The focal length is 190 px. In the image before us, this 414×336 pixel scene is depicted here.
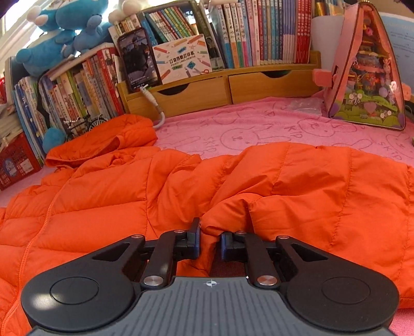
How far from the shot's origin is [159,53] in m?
0.34

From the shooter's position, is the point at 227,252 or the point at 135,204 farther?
the point at 135,204

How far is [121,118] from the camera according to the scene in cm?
39.2

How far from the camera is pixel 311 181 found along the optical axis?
10.5 centimetres

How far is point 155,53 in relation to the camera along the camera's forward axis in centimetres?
33.9

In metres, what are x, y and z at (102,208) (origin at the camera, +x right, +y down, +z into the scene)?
(-0.113, 0.032, 0.177)

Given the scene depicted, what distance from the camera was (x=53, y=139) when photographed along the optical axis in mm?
391

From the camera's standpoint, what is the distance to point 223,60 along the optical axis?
15.59 inches

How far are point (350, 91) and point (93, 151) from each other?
47.3 cm

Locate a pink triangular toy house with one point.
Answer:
(367, 77)

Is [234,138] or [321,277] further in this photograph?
[234,138]

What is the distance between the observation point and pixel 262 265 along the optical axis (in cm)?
6.6

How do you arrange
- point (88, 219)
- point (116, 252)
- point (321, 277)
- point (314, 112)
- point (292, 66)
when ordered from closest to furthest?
1. point (321, 277)
2. point (116, 252)
3. point (88, 219)
4. point (314, 112)
5. point (292, 66)

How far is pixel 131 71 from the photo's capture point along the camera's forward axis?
382 millimetres

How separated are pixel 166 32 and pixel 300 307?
1.738 feet

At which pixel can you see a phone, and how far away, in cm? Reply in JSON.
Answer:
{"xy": [138, 60], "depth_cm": 37.3}

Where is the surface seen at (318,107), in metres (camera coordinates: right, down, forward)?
(0.210, -0.139, 0.322)

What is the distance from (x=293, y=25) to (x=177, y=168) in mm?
460

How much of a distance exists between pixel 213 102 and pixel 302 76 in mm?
223

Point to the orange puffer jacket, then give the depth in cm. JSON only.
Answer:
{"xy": [116, 196], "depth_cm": 18.1}
